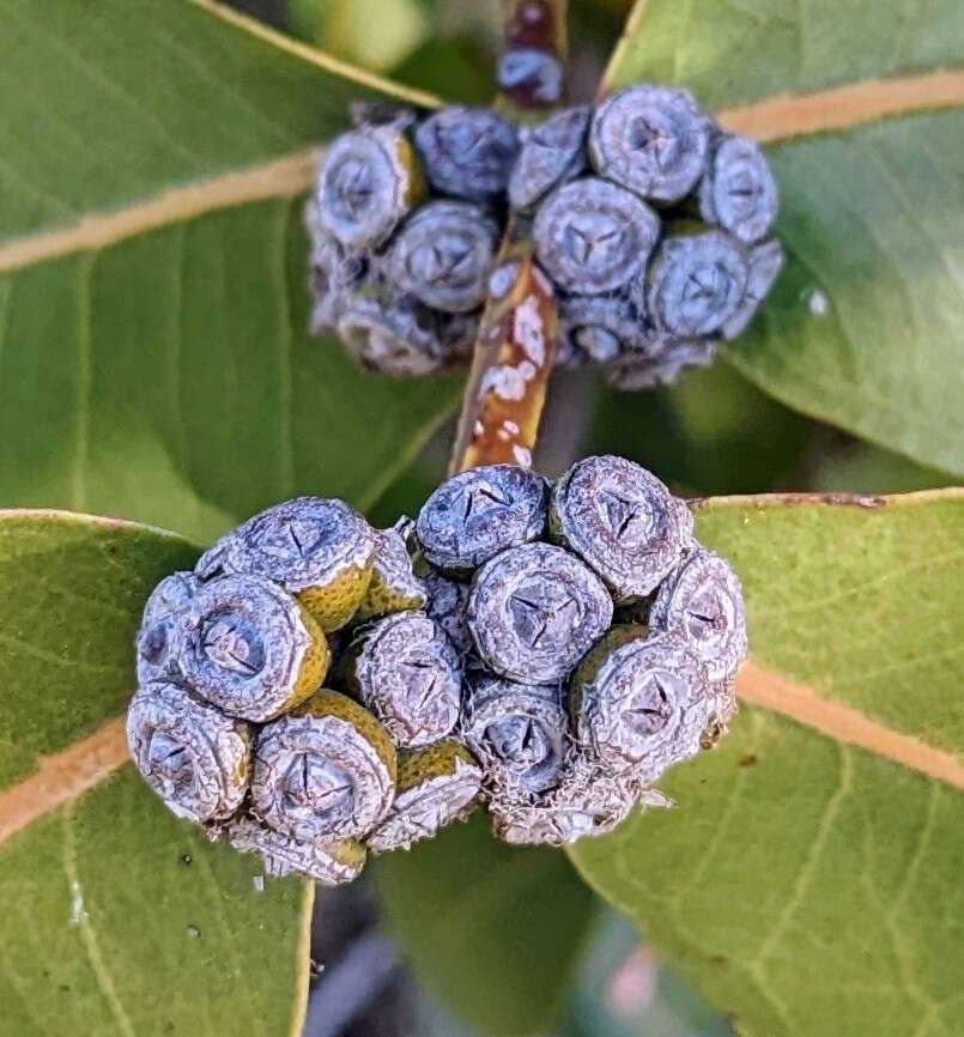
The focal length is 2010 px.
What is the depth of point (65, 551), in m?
0.139
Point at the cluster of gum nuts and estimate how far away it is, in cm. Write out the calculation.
Position in the image: (438, 667)
Edges: (127, 729), (740, 605)
Apparent span = sqrt((740 - 127)**2 + (729 - 605)**2) = 625 px
Physical span ~ 4.0 cm
Depth = focal length * physical span / apparent span = 2010 * 4.0 / 625 = 12.9 cm
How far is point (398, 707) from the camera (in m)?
0.127
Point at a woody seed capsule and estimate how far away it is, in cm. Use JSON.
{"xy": [308, 555], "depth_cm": 12.7}
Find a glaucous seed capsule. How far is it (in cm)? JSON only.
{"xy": [640, 703], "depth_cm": 12.5}
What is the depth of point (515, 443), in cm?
14.5
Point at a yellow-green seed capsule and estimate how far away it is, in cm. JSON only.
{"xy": [323, 770], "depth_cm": 12.3}
